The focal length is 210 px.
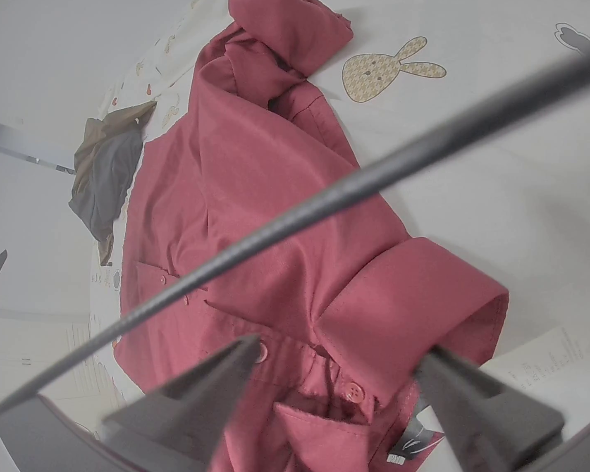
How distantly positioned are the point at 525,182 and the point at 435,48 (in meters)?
0.125

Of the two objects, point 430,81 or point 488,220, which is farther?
point 430,81

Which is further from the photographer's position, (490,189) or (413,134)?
(413,134)

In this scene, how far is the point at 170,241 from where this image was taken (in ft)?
0.822

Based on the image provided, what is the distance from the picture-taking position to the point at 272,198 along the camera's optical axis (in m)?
0.136

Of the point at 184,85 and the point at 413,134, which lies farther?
the point at 184,85

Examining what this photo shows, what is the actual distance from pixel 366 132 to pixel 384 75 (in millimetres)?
55

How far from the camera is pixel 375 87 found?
0.135 m

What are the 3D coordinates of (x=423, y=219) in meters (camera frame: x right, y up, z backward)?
(0.071, 0.009, -0.105)

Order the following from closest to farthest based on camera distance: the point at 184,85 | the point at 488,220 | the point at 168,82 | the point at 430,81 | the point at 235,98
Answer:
1. the point at 488,220
2. the point at 430,81
3. the point at 235,98
4. the point at 184,85
5. the point at 168,82

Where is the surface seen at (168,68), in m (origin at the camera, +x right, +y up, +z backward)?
(-0.379, 0.459, -0.471)

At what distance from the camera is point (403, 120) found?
11.9 cm

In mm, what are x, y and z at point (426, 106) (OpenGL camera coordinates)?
(84, 87, -111)

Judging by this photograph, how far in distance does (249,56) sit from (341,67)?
0.269 feet

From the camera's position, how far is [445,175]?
100 mm

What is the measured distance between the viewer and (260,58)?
0.157 metres

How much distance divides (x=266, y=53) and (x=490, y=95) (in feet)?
0.596

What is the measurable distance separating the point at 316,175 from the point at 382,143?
0.177ft

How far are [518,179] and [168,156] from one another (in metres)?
0.387

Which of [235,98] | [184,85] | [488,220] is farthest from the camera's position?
[184,85]

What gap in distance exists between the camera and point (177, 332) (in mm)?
213

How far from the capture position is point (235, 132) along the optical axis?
14.1 centimetres

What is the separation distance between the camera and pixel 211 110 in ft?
0.498
